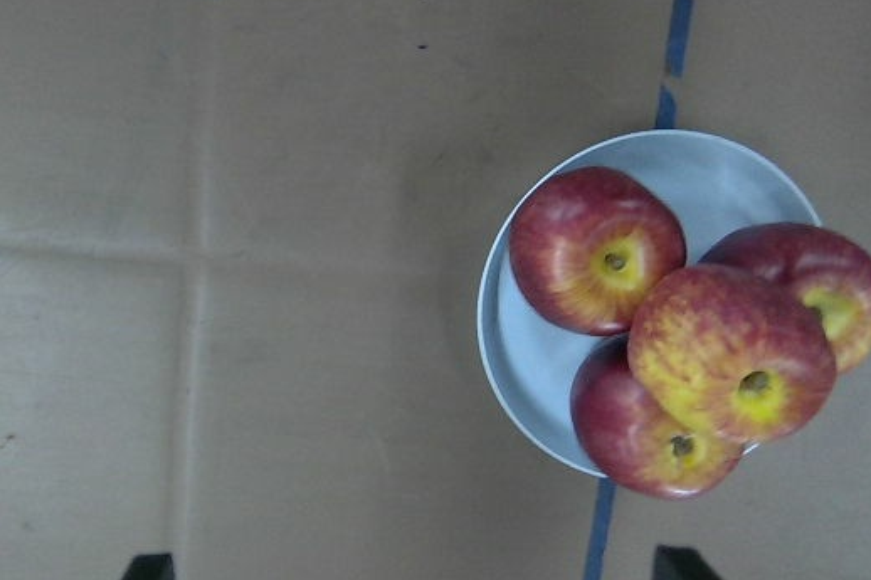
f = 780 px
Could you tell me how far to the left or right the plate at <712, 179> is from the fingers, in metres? 0.168 right
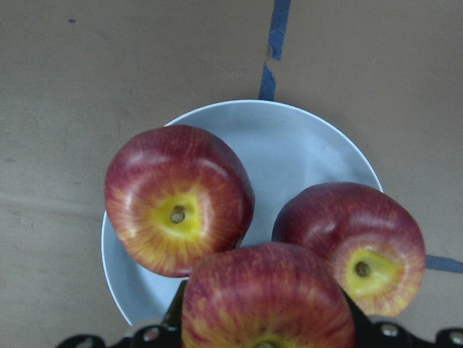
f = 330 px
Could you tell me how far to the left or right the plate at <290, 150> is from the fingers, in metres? 0.025 right
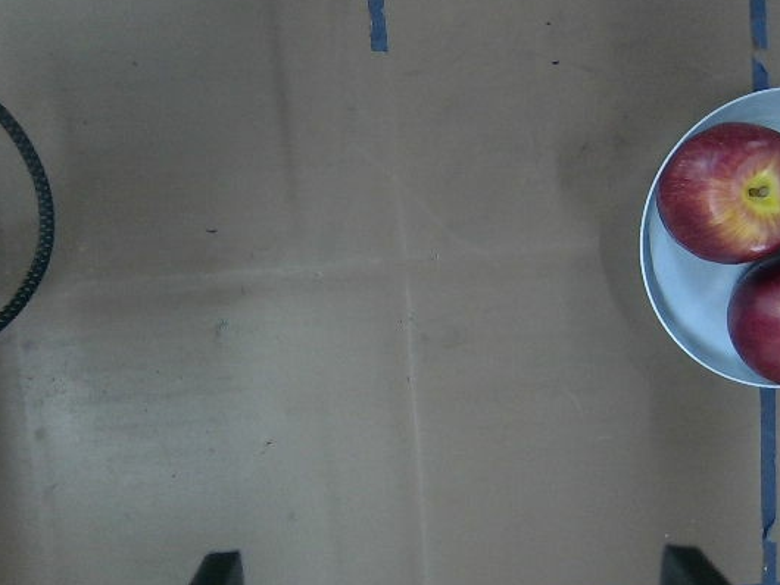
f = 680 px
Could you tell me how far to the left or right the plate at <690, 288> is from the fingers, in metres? 0.168 right
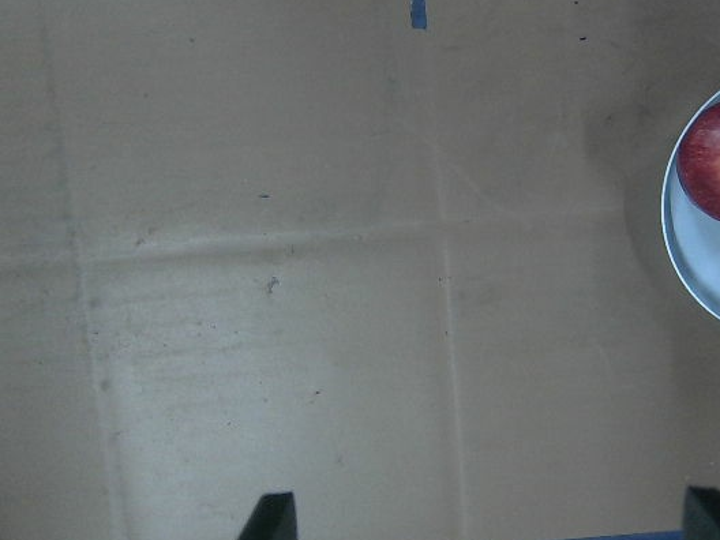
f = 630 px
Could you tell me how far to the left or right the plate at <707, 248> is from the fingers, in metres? 0.166 right
